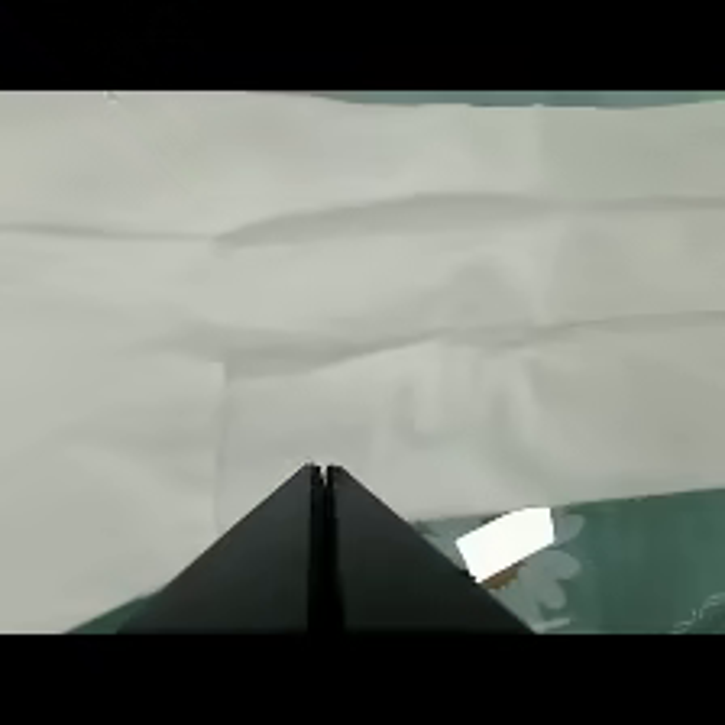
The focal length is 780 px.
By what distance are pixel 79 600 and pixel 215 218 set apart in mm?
147

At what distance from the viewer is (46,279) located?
26.2cm

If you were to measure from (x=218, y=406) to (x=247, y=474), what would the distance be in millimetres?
30

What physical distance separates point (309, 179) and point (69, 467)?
14.5cm

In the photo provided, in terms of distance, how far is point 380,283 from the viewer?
0.336 m

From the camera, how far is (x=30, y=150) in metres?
0.257

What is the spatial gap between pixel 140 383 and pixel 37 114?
97mm

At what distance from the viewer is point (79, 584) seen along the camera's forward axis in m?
0.272

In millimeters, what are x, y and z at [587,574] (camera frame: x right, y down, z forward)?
(134, 107, 416)

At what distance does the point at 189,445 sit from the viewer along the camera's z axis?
292mm

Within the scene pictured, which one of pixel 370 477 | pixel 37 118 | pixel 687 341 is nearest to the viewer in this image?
pixel 37 118

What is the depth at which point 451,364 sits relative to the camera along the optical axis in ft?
1.184

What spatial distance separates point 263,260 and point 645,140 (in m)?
0.243

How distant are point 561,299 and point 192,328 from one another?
0.199m

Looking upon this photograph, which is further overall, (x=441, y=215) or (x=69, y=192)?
(x=441, y=215)

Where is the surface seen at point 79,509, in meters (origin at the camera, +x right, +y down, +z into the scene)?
(-0.090, 0.047, 0.271)

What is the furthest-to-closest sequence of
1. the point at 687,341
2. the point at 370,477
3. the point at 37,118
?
1. the point at 687,341
2. the point at 370,477
3. the point at 37,118

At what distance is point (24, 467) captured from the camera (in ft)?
0.856

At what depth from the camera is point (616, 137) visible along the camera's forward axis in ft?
1.345

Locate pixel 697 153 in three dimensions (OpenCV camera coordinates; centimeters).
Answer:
(20.6, -12.7, 44.4)

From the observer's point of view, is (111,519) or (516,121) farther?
(516,121)

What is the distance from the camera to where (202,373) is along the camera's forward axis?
0.964ft

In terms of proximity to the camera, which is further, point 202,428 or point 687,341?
point 687,341
